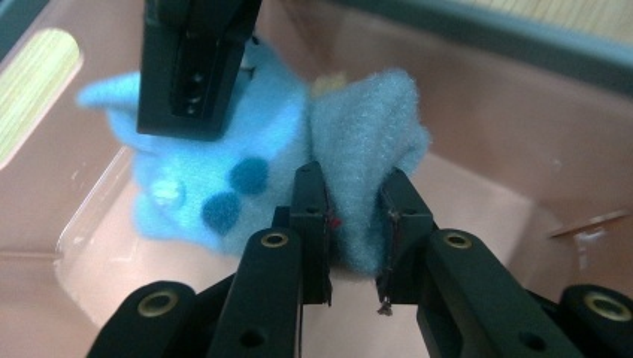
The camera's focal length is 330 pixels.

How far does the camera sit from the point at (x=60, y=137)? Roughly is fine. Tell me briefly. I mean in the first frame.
The point at (x=60, y=137) sits 18 cm from the camera.
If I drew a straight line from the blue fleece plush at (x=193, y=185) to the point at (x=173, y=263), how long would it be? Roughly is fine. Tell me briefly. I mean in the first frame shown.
The blue fleece plush at (x=193, y=185) and the point at (x=173, y=263) are 10 cm apart.
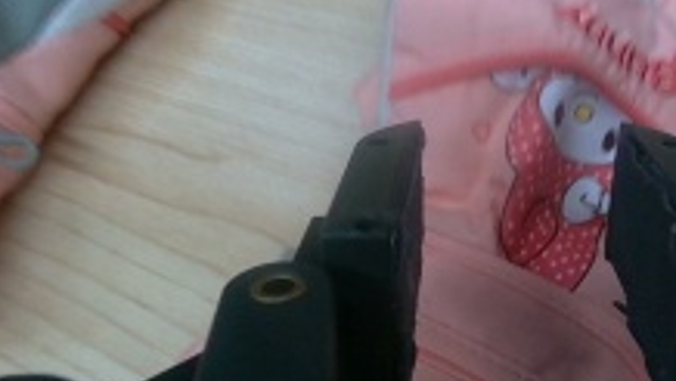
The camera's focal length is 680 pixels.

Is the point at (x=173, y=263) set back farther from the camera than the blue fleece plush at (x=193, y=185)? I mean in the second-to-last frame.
Yes
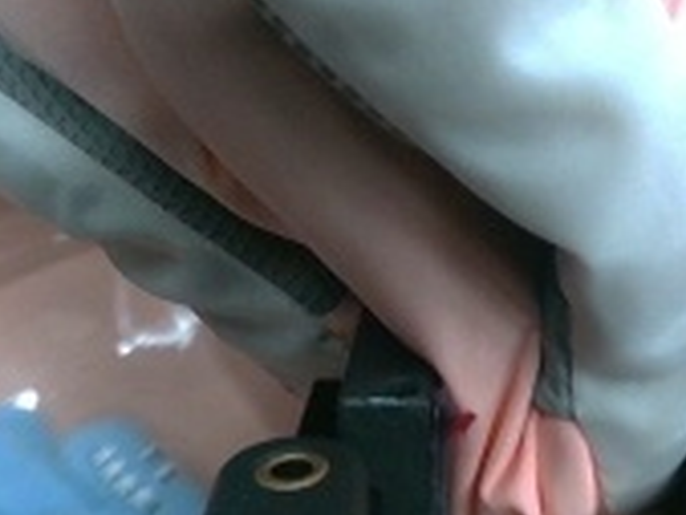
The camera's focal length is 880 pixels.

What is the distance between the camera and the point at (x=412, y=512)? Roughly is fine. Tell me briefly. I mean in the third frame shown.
The depth of the point at (x=412, y=512) is 8 cm.
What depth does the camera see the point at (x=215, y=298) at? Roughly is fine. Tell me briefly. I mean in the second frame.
The camera is separated from the point at (x=215, y=298) by 18 cm.
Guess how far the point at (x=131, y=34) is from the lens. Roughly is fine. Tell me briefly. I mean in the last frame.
Relative to the camera, the point at (x=131, y=34) sits at a depth of 8 cm.
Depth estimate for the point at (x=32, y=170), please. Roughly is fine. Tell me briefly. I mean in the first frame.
Along the camera's viewing axis, the point at (x=32, y=170) is 18 cm out.
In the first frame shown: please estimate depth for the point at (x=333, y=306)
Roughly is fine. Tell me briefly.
The point at (x=333, y=306) sits 15 cm from the camera.
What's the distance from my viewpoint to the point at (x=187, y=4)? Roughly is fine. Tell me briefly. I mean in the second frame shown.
Relative to the camera, the point at (x=187, y=4) sits at a depth of 22 cm.
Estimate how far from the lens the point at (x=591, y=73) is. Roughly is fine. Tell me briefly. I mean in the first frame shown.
The estimated depth of the point at (x=591, y=73) from the camera is 8 cm.
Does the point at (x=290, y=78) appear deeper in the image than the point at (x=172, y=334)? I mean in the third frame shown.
No
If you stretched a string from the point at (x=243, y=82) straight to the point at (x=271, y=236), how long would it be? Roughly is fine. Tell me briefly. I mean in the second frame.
The real-world distance between the point at (x=243, y=82) and the point at (x=271, y=236) is approximately 5 cm.
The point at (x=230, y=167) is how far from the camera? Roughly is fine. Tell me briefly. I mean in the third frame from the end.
In camera coordinates, the point at (x=230, y=167) has a depth of 10 cm.
